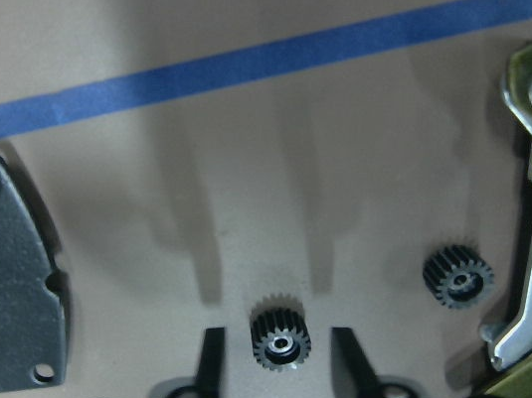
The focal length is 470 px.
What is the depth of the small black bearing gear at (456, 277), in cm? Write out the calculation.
Real span ≈ 2.3 cm
Edges: (436, 298), (478, 256)
Span in pixels = √((478 - 436)² + (298 - 256)²) = 59 px
Depth = focal length · real span / span in pixels = 470 · 2.3 / 59 = 18.3 cm
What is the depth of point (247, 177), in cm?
16.3
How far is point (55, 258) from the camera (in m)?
0.17
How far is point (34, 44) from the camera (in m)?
0.14
